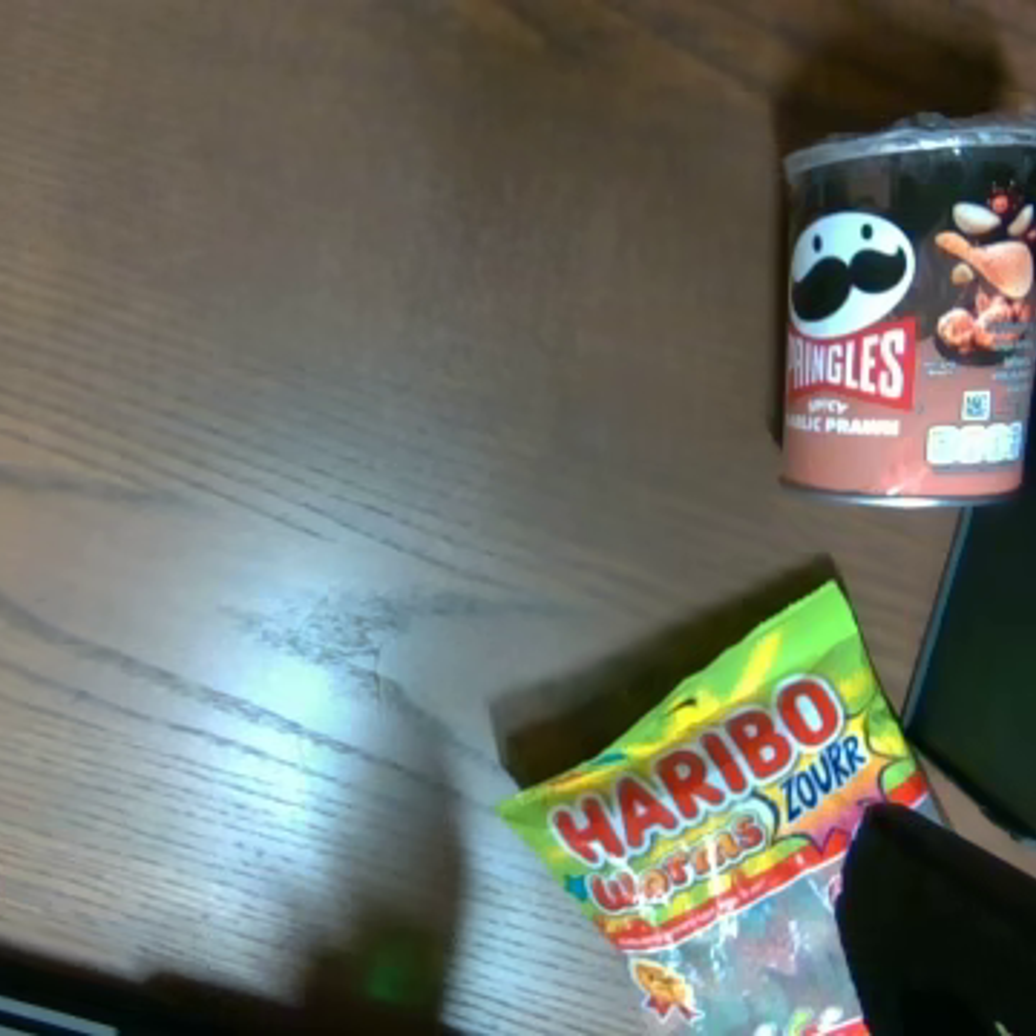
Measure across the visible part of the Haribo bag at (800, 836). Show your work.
Real span ≈ 12.5 cm
Edges: (627, 957), (913, 758)
Span in pixels = sqrt((913 - 627)^2 + (957 - 758)^2) = 348 px
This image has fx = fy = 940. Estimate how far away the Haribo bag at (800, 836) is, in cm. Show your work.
Depth = focal length * real span / span in pixels = 940 * 12.5 / 348 = 33.8 cm
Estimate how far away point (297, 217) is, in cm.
32.0
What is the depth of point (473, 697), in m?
0.35
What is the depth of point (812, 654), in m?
0.33
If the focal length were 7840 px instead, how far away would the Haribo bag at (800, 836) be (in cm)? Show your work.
Depth = focal length * real span / span in pixels = 7840 * 12.5 / 348 = 281.6 cm
